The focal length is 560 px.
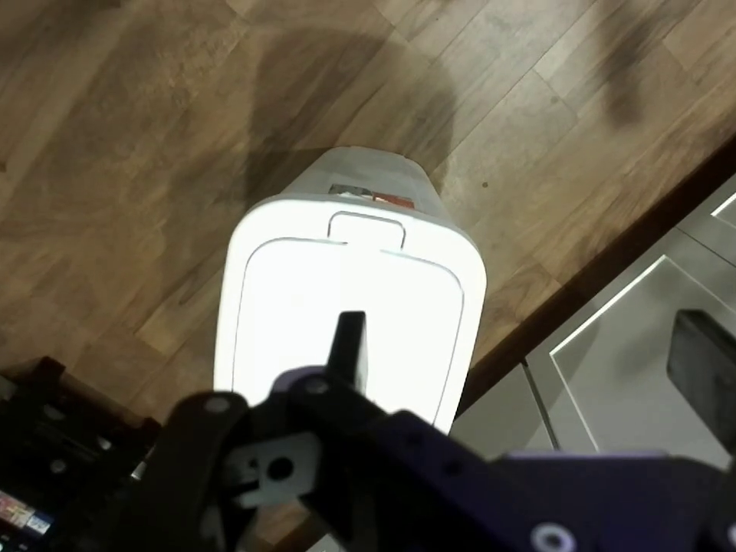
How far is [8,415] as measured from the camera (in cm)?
129.8

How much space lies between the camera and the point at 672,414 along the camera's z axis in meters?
0.752

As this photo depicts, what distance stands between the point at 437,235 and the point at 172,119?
776 millimetres

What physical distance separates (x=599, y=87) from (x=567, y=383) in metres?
0.598

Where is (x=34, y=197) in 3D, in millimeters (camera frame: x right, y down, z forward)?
(-702, -167, 1261)

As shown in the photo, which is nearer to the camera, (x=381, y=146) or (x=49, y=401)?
(x=381, y=146)

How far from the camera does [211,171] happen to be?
1.219 m

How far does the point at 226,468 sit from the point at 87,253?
1.342m

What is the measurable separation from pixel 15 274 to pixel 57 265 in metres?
0.099

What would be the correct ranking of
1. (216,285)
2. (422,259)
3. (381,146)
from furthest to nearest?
1. (216,285)
2. (381,146)
3. (422,259)

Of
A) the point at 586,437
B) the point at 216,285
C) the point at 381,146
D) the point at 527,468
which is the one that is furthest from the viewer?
the point at 216,285

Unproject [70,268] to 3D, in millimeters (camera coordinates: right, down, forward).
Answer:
(-657, -16, 1317)

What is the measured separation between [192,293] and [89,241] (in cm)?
23.9

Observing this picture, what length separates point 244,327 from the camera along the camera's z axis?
683 mm

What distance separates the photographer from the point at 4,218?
1.283 metres

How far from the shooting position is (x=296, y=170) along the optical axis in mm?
1207

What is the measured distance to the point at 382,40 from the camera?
1103mm

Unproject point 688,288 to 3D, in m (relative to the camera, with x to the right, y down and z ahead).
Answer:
(0.541, 0.021, 0.909)

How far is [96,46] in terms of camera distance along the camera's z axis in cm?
114.3

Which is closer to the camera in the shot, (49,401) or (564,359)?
(564,359)

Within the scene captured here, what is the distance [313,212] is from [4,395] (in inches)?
44.74

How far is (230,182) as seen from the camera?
122.4cm

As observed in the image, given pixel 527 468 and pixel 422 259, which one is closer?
pixel 527 468
